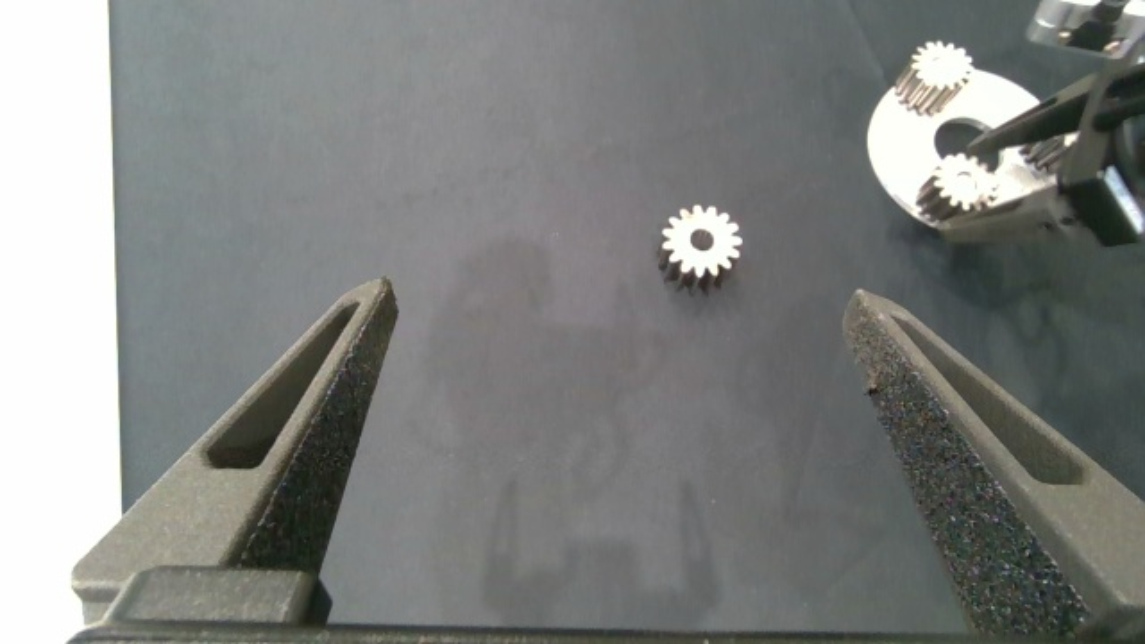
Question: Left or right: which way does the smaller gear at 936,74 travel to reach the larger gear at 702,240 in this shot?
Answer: left

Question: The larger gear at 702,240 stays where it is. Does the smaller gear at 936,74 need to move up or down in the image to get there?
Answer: down

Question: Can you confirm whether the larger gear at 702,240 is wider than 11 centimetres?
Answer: no

